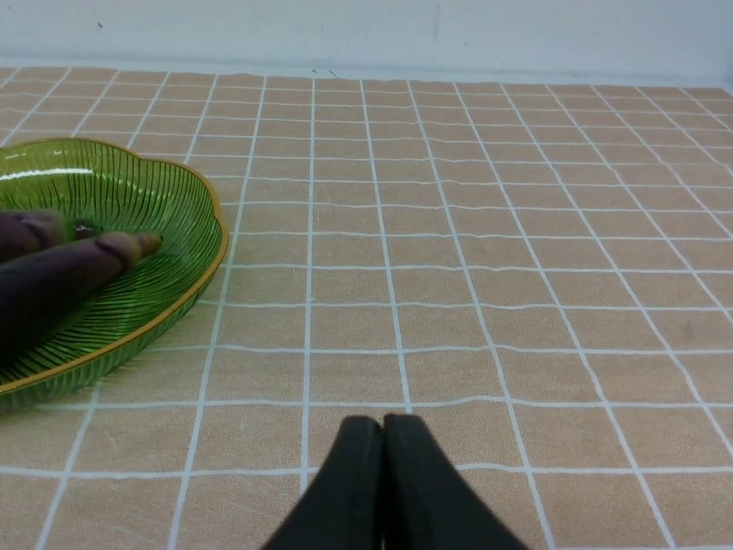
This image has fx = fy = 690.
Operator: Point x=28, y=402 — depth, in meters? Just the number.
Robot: 0.281
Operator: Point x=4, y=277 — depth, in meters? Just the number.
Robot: 0.313
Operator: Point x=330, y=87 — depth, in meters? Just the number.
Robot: 0.682
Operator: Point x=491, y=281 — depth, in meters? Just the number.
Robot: 0.410
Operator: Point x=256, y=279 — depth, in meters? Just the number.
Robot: 0.397
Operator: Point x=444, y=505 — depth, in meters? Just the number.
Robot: 0.084
